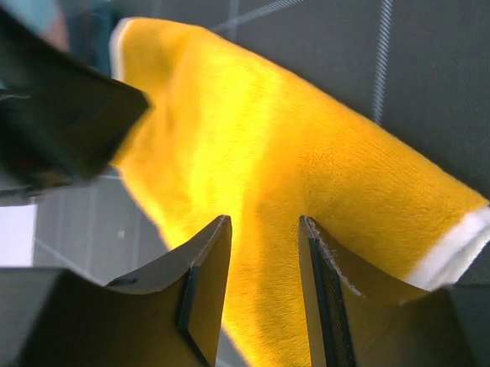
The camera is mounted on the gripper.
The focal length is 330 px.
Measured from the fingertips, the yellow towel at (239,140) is 2.0 inches away.
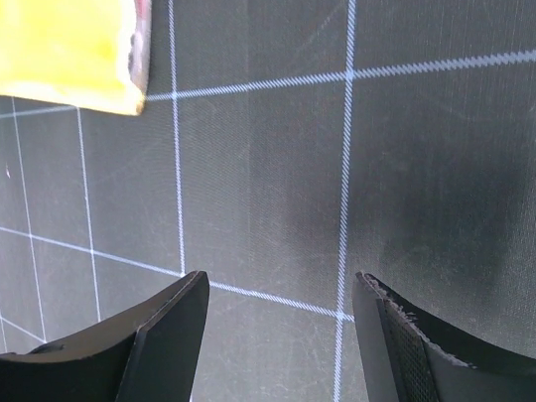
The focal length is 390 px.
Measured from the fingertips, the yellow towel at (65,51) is 9.0 inches away.
